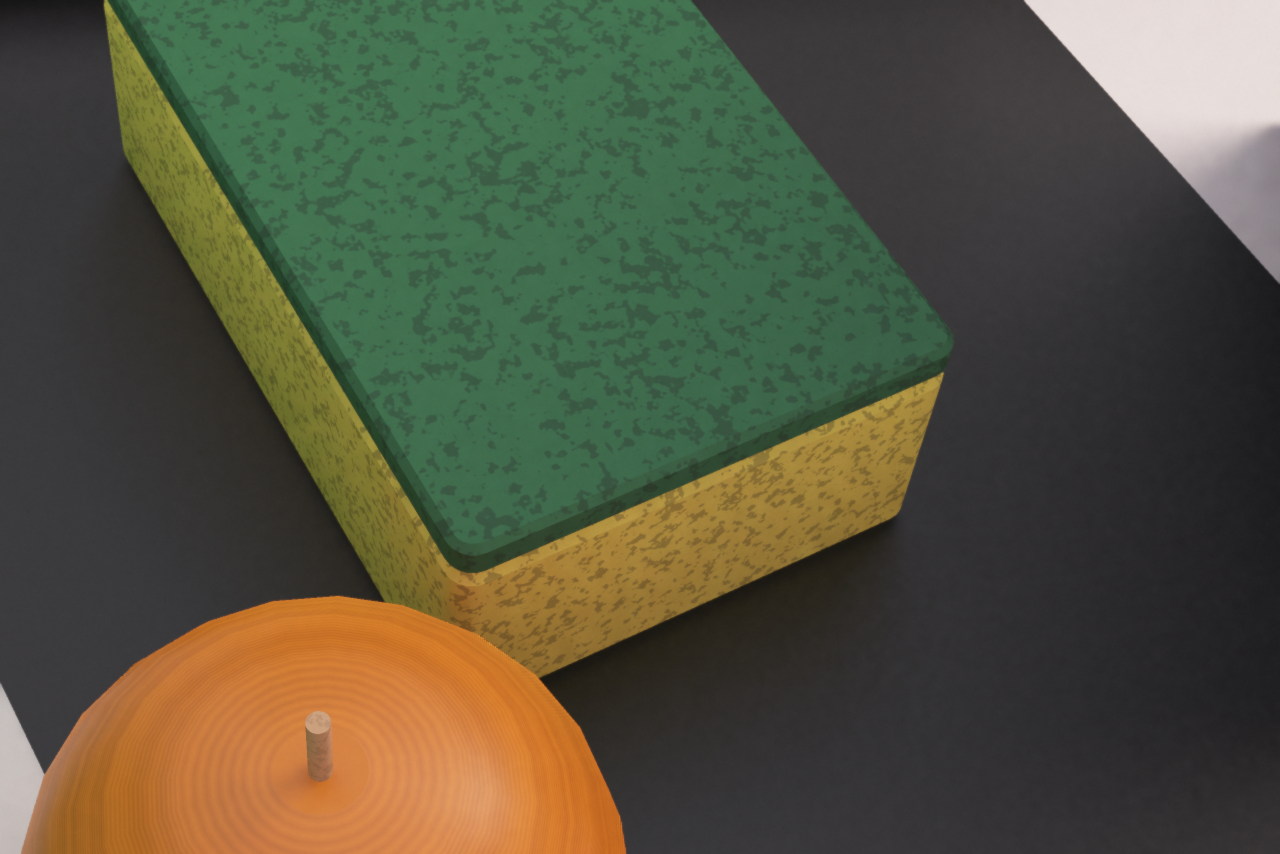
Query: What's the distance to the spot at pixel (759, 692) from the camera position in centimetres?
Result: about 31.7 cm
Query: Tell me the distance between the camera and the spot at pixel (250, 205). Report lengths in centimetres.
Result: about 30.6 cm
Query: How far back from the lens is the spot at pixel (925, 48) in centimetres?
Result: about 39.2 cm
Query: From where this photo was taken, how far away is the spot at pixel (1071, 619) in centimetres?
Result: about 32.8 cm
Query: How far away does the spot at pixel (312, 378) sit from the point where this was shot in centimetres?
Result: about 30.7 cm
Query: The spot at pixel (129, 31) is how far from the camera in centimetres?
Result: about 32.7 cm
